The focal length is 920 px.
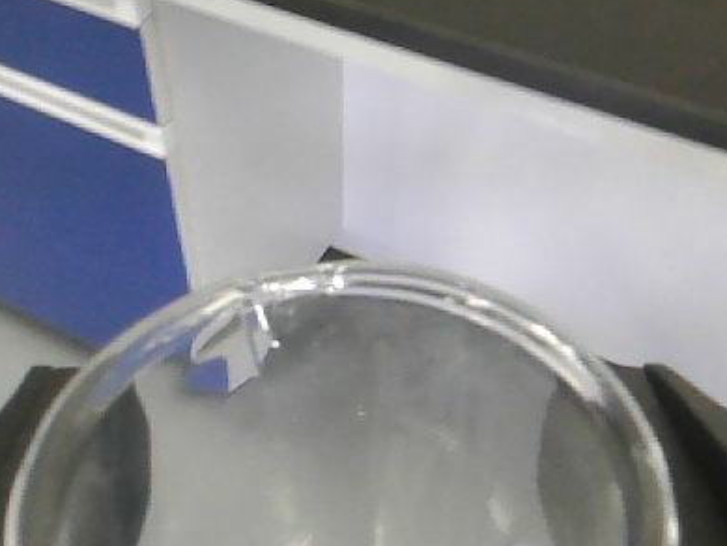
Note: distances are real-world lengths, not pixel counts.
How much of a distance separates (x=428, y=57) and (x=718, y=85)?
177 millimetres

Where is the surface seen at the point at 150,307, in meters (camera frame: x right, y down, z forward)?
(-0.247, 0.040, 1.076)

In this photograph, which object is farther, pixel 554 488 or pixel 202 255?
pixel 202 255

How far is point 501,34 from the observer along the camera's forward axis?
1.873 ft

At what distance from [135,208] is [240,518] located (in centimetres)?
85.1

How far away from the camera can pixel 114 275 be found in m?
1.063

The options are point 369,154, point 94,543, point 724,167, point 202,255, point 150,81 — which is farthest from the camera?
point 369,154

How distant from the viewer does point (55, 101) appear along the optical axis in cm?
87.6

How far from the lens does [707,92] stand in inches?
21.12

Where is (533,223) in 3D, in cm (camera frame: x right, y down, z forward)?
(21.7, -6.4, 117.7)

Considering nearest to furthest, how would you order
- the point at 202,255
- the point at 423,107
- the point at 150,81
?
the point at 150,81
the point at 202,255
the point at 423,107

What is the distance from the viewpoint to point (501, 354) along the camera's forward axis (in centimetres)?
11.7

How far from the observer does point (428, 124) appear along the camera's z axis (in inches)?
44.94

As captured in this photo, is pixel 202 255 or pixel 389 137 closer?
pixel 202 255

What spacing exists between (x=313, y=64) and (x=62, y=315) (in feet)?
1.555

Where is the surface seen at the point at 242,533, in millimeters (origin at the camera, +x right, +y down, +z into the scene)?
(-16, 33, 122)

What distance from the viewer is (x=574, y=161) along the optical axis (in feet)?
3.524

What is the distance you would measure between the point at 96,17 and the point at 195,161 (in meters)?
0.182

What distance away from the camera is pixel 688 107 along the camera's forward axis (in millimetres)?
530

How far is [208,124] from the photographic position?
2.920ft

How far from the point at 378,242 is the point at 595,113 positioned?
0.804m

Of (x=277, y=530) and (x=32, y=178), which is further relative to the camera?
(x=32, y=178)

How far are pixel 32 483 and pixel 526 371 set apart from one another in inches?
2.28
